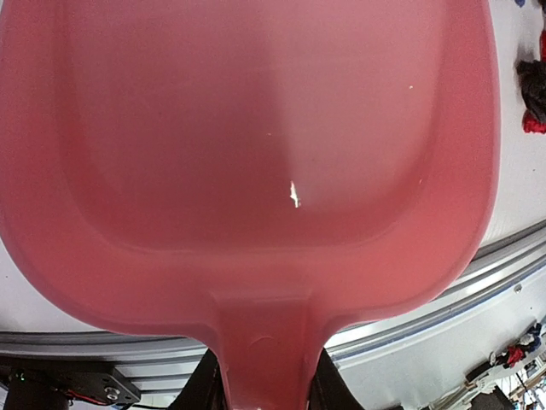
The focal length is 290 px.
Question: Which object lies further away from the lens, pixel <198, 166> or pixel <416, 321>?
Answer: Pixel <416, 321>.

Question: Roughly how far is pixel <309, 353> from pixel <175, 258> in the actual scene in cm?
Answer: About 4.8 centimetres.

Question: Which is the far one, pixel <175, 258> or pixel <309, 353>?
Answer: Pixel <175, 258>.

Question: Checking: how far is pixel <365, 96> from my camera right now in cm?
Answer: About 8.1 centimetres.

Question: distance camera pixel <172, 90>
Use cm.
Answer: About 7.5 centimetres.

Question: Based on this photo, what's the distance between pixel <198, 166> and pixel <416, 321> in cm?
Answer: About 23.6 centimetres.

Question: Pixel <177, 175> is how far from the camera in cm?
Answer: About 8.4 centimetres.

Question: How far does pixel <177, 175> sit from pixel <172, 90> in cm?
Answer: About 2.5 centimetres.

